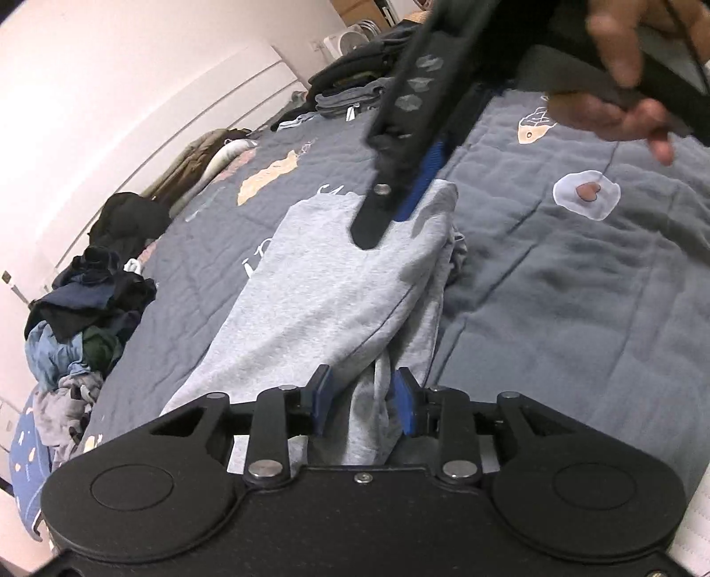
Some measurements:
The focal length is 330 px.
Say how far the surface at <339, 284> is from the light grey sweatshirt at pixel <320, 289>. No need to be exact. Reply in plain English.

It's about 2 cm.

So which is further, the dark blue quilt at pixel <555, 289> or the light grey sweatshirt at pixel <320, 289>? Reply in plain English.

The light grey sweatshirt is more distant.

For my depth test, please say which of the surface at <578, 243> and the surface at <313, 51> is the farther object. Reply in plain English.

I think the surface at <313, 51>.

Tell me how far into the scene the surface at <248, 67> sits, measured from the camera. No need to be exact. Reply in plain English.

Roughly 146 cm from the viewpoint.

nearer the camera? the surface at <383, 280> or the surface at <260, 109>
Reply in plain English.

The surface at <383, 280> is nearer.

